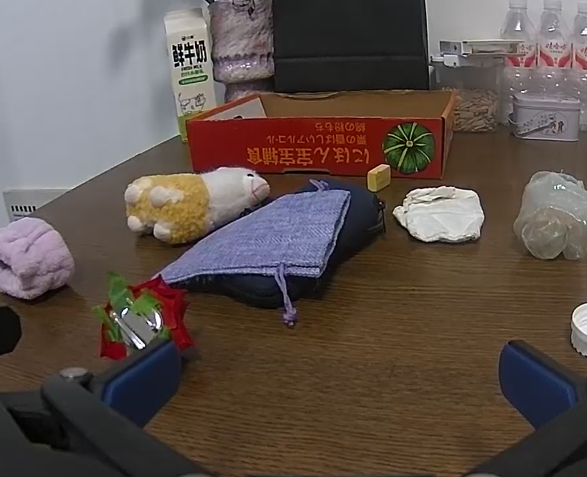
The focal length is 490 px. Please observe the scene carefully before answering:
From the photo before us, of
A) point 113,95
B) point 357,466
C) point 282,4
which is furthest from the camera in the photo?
point 113,95

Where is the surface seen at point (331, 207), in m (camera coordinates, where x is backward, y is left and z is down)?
(-0.347, -0.027, -0.022)

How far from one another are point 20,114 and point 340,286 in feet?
3.975

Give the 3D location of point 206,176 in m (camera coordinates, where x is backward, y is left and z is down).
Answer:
(-0.437, 0.079, -0.056)

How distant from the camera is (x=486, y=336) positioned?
268 mm

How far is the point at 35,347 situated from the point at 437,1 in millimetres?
797

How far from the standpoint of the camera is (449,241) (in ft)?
1.235

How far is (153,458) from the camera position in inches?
2.50

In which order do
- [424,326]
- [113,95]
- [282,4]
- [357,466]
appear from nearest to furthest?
[357,466], [424,326], [282,4], [113,95]

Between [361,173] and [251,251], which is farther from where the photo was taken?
[361,173]

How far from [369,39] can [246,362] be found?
0.609 metres

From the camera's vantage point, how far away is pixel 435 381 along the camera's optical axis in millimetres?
240

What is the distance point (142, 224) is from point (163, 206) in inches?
2.04

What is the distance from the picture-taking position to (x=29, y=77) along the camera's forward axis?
1.119 meters

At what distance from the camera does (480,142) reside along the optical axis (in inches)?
26.44

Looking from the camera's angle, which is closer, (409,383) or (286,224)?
(409,383)

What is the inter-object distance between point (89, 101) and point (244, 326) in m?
0.988

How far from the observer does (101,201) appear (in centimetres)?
58.0

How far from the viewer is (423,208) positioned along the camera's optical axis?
0.424 metres

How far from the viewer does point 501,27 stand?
741mm

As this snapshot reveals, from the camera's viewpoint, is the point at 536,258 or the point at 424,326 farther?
the point at 536,258

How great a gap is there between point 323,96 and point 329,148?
24.0cm

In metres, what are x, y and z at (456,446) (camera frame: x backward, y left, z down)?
(-0.198, -0.072, 0.094)
